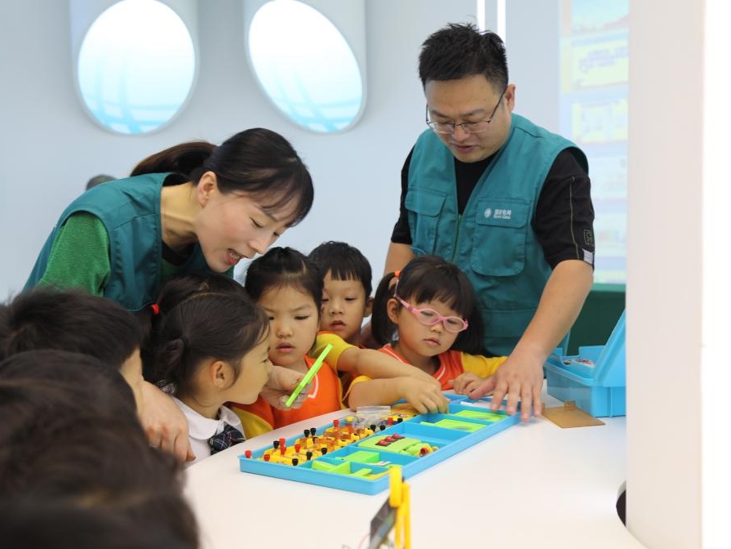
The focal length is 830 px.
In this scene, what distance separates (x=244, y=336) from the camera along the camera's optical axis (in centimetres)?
151

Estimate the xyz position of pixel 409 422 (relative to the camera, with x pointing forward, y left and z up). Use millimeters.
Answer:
(1447, -76, -257)

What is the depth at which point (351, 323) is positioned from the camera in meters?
2.19

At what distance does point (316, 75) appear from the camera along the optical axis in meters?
4.04

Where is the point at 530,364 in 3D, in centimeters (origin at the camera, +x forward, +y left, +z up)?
(159, -32, -17)

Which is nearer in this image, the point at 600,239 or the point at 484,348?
the point at 484,348

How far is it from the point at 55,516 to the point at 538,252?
1.74m

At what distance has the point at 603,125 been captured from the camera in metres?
3.71

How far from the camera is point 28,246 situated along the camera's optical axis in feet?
12.7

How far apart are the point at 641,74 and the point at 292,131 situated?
11.0 ft

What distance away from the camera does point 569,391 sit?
5.37 feet

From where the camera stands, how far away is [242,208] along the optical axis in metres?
1.53

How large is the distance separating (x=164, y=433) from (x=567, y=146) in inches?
46.5

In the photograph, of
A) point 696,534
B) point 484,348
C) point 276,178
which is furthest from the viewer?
point 484,348

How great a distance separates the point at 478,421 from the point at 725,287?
717 mm

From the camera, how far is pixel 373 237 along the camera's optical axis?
13.7 feet

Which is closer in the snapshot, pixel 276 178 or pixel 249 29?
pixel 276 178

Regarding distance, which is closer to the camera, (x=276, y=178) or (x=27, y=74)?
(x=276, y=178)

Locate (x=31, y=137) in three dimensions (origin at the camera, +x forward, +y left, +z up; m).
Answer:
(3.85, 1.53, 0.63)

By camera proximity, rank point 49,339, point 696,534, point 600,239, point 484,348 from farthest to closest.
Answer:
point 600,239, point 484,348, point 49,339, point 696,534

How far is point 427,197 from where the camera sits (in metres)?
2.15

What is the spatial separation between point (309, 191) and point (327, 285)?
60cm

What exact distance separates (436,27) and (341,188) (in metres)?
0.90
